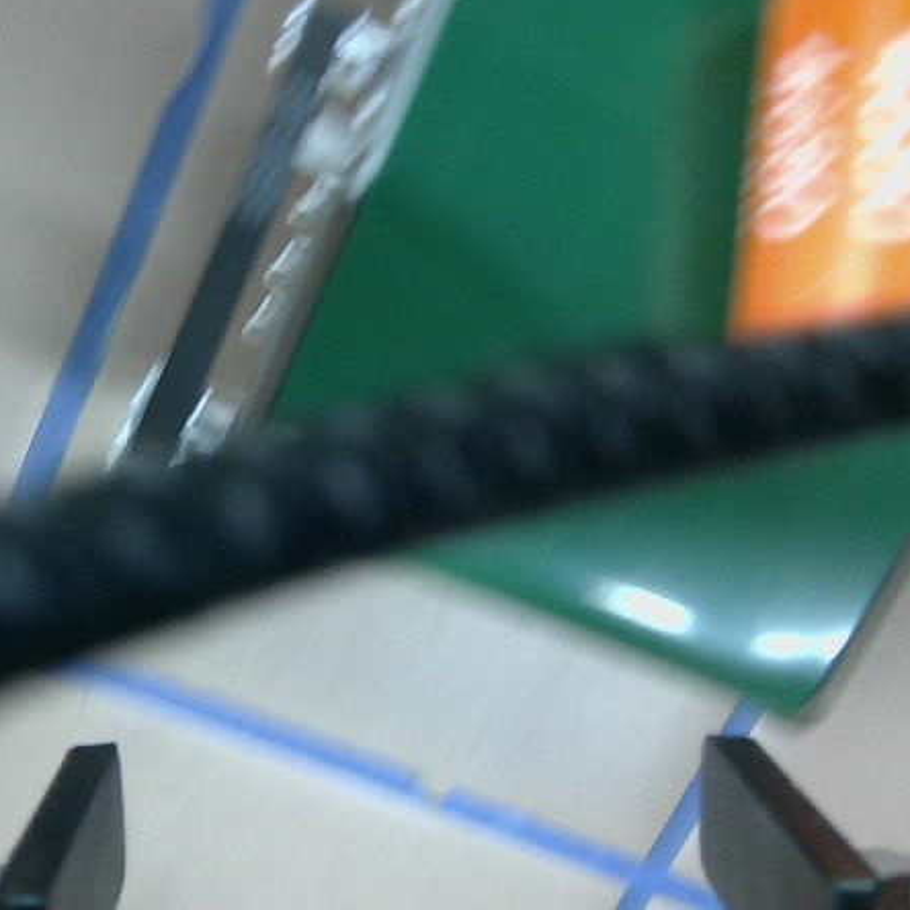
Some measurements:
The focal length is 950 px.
- Distance and direction, both horizontal and vertical, from the gripper's aim to the orange cylinder seen at (859,228)?
[A] 9.9 centimeters right, 9.3 centimeters up
[B] 9.9 centimeters right, 9.3 centimeters down
[C] 9.9 centimeters left, 9.3 centimeters up
[D] 9.9 centimeters left, 9.3 centimeters down
- A
- Give the along-axis distance from the fingertip plane to the orange cylinder seen at (859,228).
[A] 25.1 centimeters
[B] 5.2 centimeters
[C] 2.4 centimeters
[D] 11.5 centimeters
- B
